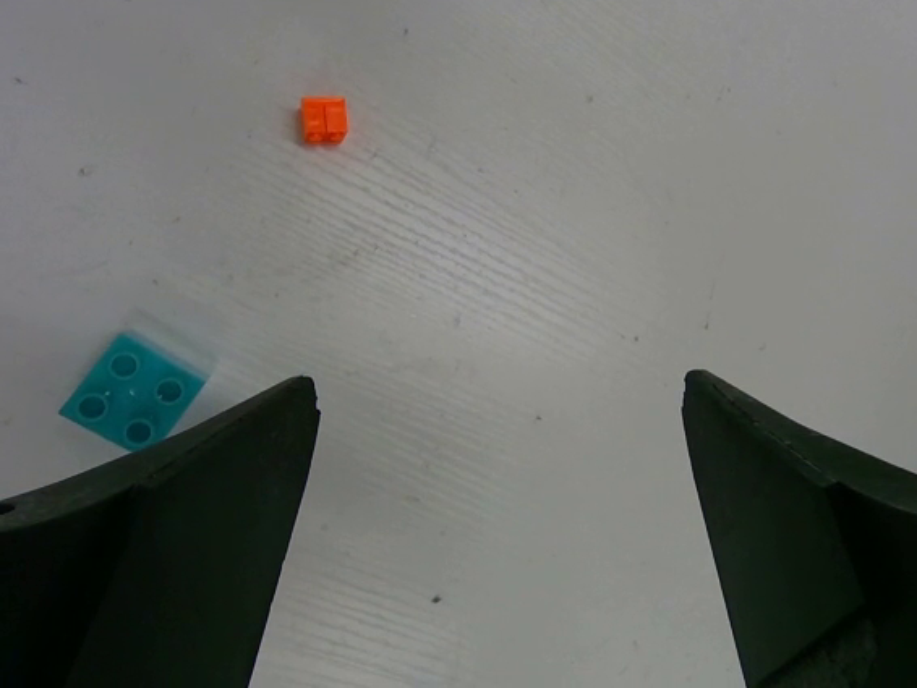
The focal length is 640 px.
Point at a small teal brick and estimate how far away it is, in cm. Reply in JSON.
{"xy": [135, 395], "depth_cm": 21.0}
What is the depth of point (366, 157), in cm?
25.6
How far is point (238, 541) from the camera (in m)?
0.107
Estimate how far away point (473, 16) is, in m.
0.273
